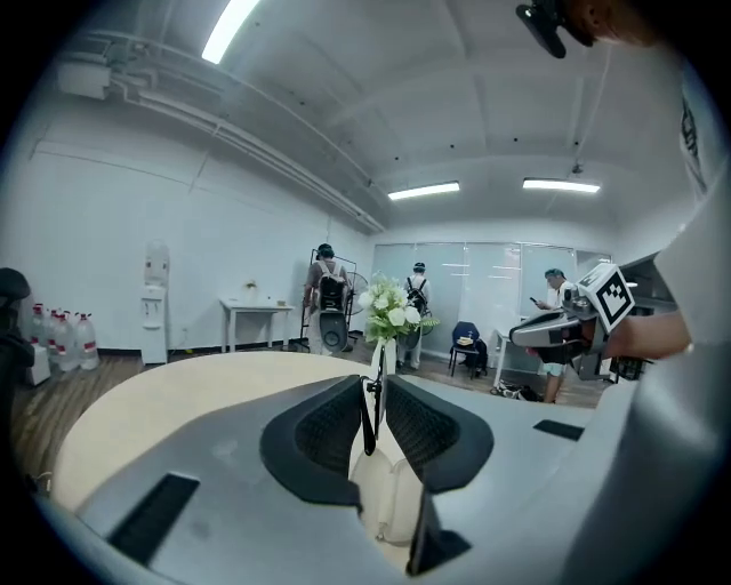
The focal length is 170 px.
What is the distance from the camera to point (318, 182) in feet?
7.814

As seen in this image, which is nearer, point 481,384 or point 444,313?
point 481,384

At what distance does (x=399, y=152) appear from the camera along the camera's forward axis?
8.653 ft

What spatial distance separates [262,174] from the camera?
210.2cm

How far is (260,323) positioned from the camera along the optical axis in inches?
94.84

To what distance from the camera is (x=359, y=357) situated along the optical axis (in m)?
2.808

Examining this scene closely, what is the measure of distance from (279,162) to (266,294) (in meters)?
1.920

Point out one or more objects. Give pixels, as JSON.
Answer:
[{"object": "case", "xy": [386, 503]}]

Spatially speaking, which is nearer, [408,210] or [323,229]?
[323,229]

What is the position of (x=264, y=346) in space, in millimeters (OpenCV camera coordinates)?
(-1655, 876, 2447)

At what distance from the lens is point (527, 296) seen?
2.449 metres

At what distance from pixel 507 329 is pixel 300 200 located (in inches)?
172.52

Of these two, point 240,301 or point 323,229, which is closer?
point 240,301

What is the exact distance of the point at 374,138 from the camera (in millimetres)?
2400

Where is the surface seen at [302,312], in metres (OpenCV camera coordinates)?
(-1.189, 0.370, 2.980)

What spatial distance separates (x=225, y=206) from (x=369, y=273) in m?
3.414

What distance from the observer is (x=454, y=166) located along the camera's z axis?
2572 mm

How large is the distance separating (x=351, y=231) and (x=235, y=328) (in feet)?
10.047
